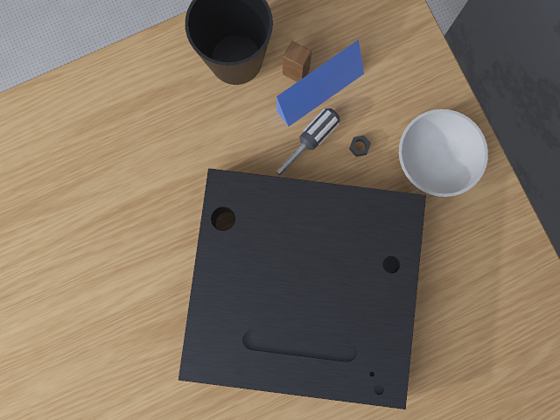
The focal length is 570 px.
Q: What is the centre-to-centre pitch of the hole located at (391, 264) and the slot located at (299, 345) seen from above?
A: 12 cm
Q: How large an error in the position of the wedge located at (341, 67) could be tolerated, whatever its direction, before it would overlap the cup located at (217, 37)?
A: 4 cm
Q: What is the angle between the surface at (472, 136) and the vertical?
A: 29°
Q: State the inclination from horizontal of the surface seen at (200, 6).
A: 82°
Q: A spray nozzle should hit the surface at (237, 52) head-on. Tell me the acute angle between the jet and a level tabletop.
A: 90°
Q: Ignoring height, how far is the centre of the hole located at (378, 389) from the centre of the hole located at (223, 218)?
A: 22 cm
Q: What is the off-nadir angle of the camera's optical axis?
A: 7°
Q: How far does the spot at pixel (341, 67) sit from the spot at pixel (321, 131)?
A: 7 cm
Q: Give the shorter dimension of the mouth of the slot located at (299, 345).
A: 2 cm
